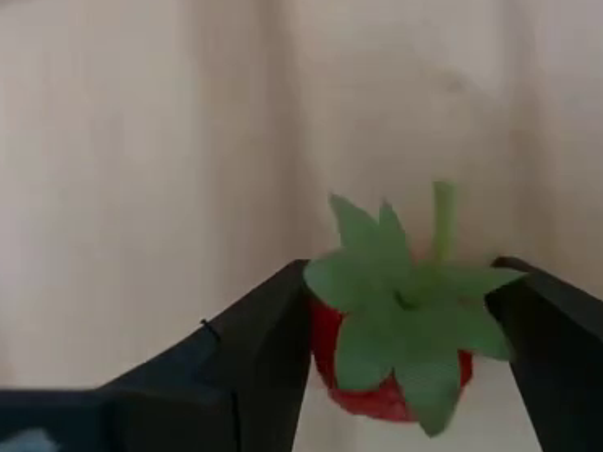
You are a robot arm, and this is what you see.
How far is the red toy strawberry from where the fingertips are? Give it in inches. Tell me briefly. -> Around 0.5 in to the red toy strawberry.
